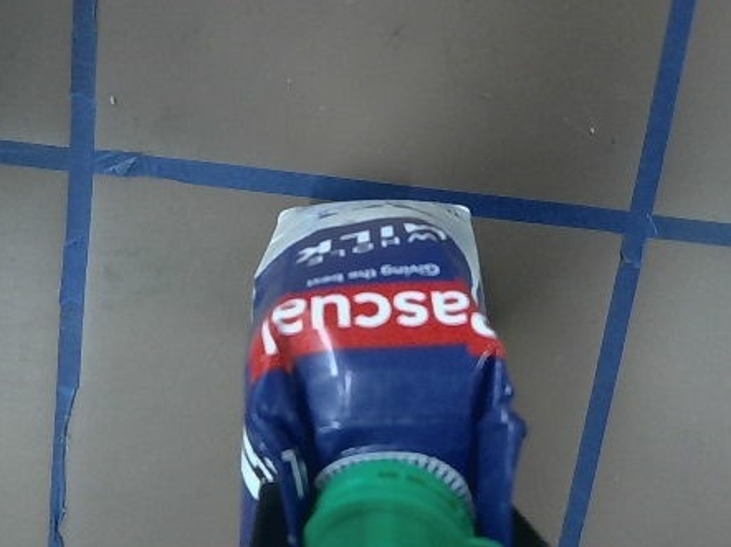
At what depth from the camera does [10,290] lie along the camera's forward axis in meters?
0.323

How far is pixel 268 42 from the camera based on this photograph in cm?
30.4

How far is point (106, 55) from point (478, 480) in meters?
0.235

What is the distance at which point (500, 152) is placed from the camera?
32.1 centimetres

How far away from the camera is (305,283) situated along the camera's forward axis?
0.167 metres

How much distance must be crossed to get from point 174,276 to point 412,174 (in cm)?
11.0

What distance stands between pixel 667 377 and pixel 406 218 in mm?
210

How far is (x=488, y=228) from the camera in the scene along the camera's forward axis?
12.96 inches

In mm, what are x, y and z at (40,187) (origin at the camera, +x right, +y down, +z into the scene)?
(-135, -36, 312)

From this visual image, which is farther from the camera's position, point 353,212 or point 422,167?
point 422,167

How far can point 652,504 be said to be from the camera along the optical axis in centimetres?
36.8

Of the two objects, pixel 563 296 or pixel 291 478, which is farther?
pixel 563 296

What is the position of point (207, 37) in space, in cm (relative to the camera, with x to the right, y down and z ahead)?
(-6.3, -9.4, 30.2)

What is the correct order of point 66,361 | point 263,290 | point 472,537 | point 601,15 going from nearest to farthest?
point 472,537
point 263,290
point 601,15
point 66,361

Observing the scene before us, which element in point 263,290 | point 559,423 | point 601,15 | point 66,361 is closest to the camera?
point 263,290

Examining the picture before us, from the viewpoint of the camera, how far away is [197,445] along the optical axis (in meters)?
0.346

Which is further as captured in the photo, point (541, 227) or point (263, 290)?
point (541, 227)

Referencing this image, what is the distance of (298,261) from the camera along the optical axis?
0.178 meters

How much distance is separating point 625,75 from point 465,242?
0.123m

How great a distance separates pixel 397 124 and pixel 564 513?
19.6 cm

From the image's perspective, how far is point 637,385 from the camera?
1.153 ft

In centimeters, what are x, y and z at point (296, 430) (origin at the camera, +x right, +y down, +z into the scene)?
(-1.3, 3.1, 15.0)

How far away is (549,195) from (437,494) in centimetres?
21.4
